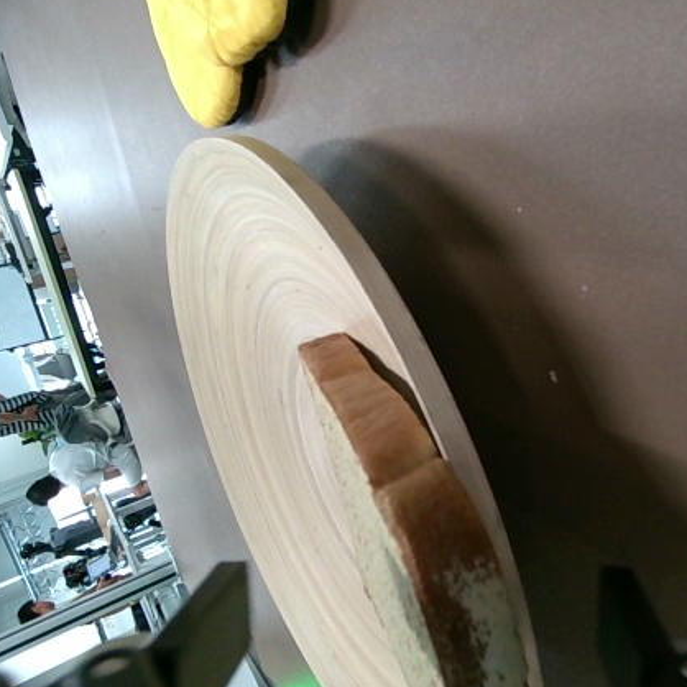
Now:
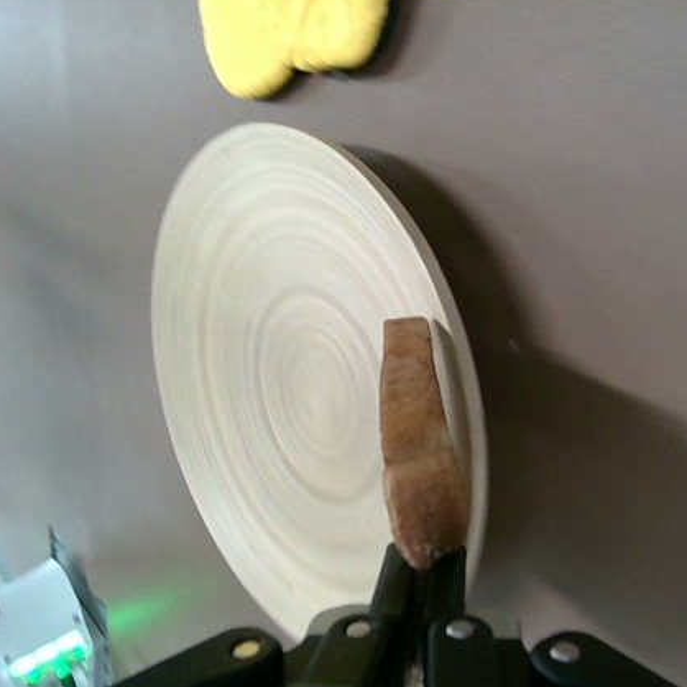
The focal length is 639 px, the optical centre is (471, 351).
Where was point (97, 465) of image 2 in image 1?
[238, 547]
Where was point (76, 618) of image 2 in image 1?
out of view
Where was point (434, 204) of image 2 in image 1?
[415, 191]
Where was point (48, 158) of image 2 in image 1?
[137, 251]
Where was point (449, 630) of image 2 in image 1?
on the gripper
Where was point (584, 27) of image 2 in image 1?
out of view
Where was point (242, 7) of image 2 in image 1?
[168, 14]
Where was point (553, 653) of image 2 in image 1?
on the gripper
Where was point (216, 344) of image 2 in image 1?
[259, 421]
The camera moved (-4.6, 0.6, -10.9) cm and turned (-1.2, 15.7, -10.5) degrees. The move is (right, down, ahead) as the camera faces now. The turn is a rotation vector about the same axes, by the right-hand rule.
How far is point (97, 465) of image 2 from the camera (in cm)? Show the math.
Same point in image 1: (238, 547)
Lens distortion: small
Corrected for the turn = (238, 547) rotated by (1.2, -15.7, 10.5) degrees = (-24, 493)
Shift in x = -24 - 97 = -121 px
Pixels from centre = -24 - 471 = -495 px
Depth = (focal length · move right - pixels from centre · move ahead) / shift = (639 · (-4.6) - (-495) · (-10.9)) / (-121) = (-2939.4 - 5395.5) / (-121) = -8334.9 / (-121) = 68.9 cm
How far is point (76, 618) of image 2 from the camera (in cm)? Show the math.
Same point in image 1: out of view, so can't triangulate
Depth ≈ 81.9 cm
